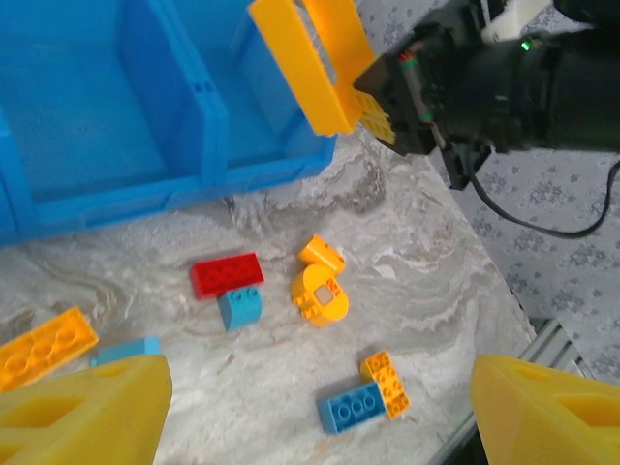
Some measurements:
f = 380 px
**If the studded blue brick at <343, 412> is pushed straight away from the light blue lego at <239, 304>, which way does the studded blue brick at <343, 412> slide in the image, right or left?**
right

**From the camera's view, is it untrue that the light blue lego at <239, 304> is not to the right of the studded blue brick at <343, 412>?**
no

**Compared with the studded blue brick at <343, 412>, does the light blue lego at <239, 304> have more room between it and the photo's top edge?**
no

